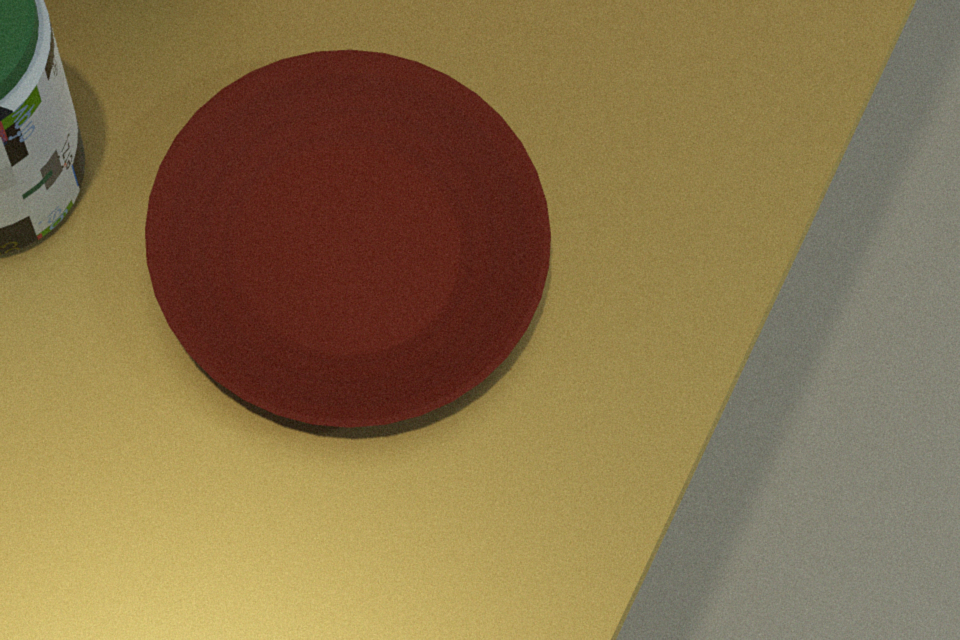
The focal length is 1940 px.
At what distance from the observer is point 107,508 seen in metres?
0.769

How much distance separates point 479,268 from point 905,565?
104.2cm

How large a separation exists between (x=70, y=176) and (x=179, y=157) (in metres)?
0.045

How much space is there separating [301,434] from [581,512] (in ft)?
0.385

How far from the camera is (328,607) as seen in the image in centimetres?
76.4

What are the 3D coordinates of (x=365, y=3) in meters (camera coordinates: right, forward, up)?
(-0.050, 0.851, 0.139)

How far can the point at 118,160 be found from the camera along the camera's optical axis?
32.19 inches

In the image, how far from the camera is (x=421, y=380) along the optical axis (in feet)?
2.562

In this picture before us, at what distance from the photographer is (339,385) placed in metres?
0.781

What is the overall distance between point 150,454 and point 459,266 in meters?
0.149

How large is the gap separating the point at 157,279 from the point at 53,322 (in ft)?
0.165

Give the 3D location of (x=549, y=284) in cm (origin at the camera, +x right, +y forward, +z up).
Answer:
(2.9, 81.5, 1.5)

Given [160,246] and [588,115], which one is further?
[588,115]

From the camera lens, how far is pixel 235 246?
80.5cm

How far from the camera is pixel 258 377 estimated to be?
774mm

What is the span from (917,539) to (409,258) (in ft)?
3.473

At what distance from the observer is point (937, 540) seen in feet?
5.757

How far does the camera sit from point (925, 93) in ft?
6.238

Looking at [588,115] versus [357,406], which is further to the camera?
[588,115]

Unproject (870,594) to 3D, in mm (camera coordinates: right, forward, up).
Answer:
(348, 1733, -245)
